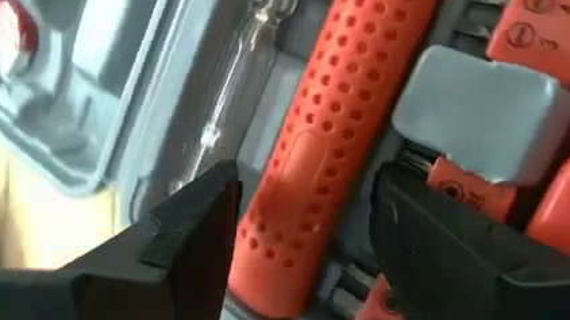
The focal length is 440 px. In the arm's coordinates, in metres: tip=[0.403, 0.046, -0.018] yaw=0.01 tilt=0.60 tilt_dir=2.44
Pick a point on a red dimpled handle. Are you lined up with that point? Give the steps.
Red dimpled handle: pixel (357, 88)
Where the gripper would land if lowered vertically: (312, 180)
Gap right in the picture ≈ 0.016 m
Gap up in the picture ≈ 0.022 m
Picture right, in the arm's axes = (cos(yaw), sin(yaw)) = (cos(0.01), sin(0.01)) = (1.000, 0.010)
Picture up, in the arm's axes = (-sin(yaw), cos(yaw)) = (-0.010, 1.000)
Move = gap right × picture right + gap up × picture up = 0.016 × (1.000, 0.010) + 0.022 × (-0.010, 1.000) = (0.016, 0.022) m
Goal = tip + move = (0.403, 0.046) + (0.016, 0.022) = (0.419, 0.068) m
Length of the move = √(0.016² + 0.022²) = 0.027 m
Lined up (within 0.02 m)? 0.027 ≥ 0.02, so no
